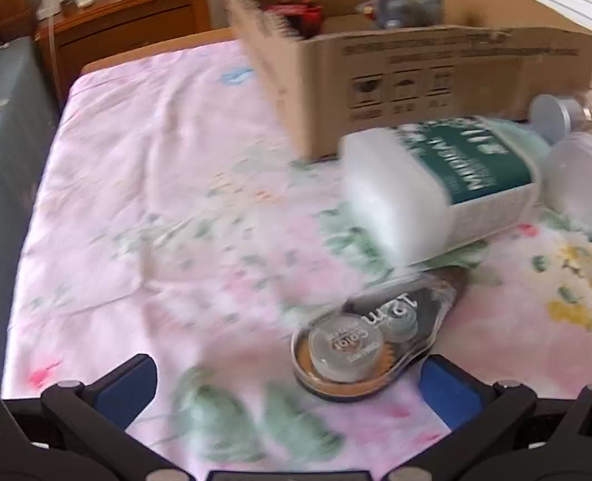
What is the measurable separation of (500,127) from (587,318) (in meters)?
0.13

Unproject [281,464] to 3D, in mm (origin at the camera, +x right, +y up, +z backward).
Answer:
(-5, -78, -129)

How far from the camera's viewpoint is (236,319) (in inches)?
6.73

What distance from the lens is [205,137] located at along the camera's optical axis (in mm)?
266

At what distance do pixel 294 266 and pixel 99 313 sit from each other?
94 mm

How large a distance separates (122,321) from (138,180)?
100mm

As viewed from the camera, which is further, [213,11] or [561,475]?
[213,11]

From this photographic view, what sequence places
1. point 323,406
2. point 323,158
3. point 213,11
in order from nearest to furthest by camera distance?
point 323,406
point 323,158
point 213,11

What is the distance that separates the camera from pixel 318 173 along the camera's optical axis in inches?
9.09

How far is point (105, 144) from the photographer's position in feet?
0.89

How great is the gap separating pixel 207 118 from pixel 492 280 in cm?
21.5

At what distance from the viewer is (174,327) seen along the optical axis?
169mm

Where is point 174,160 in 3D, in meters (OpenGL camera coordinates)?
(-0.076, 0.051, -0.250)

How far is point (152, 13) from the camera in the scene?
0.92 meters

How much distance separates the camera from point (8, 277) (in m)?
0.39

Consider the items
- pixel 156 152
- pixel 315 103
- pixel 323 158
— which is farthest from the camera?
pixel 156 152

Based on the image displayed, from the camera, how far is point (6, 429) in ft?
0.20

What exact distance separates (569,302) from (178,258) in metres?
0.19

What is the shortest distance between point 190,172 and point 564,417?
0.735 feet

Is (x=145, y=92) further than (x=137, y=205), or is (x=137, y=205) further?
(x=145, y=92)

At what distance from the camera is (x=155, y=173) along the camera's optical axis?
242mm

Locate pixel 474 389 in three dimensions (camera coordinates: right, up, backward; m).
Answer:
(0.049, -0.040, -0.099)
